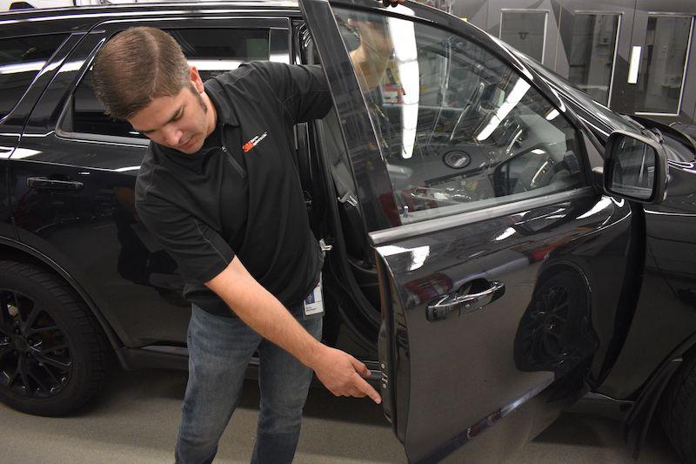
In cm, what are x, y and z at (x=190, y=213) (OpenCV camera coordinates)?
(-33, -4, 114)

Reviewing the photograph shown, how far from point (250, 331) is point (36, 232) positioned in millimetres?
911

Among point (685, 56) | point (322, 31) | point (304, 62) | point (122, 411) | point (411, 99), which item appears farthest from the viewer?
point (685, 56)

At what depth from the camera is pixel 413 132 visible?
132 cm

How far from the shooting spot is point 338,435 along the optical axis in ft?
6.59

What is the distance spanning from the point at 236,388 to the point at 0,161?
1.12 metres

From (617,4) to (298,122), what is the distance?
6195 mm

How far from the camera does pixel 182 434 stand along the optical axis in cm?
146

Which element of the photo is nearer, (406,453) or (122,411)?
(406,453)

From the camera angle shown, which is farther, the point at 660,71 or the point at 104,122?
the point at 660,71

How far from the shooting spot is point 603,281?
144 cm

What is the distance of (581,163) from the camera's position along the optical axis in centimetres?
149

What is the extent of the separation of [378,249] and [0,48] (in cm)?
173

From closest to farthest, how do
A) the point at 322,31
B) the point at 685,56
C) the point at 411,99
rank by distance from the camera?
the point at 322,31
the point at 411,99
the point at 685,56

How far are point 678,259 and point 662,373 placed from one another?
1.11 feet

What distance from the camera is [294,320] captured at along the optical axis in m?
1.17

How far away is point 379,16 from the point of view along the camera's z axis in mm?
1260

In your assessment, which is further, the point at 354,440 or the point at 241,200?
the point at 354,440

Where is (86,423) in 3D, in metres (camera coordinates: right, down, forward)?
(-1.01, 0.74, 2.12)

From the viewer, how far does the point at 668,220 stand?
145 centimetres

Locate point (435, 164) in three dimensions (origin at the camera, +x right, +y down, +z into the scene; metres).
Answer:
(0.21, -0.16, 1.34)

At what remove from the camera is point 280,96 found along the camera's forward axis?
4.30 feet

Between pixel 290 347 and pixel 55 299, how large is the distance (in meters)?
1.14
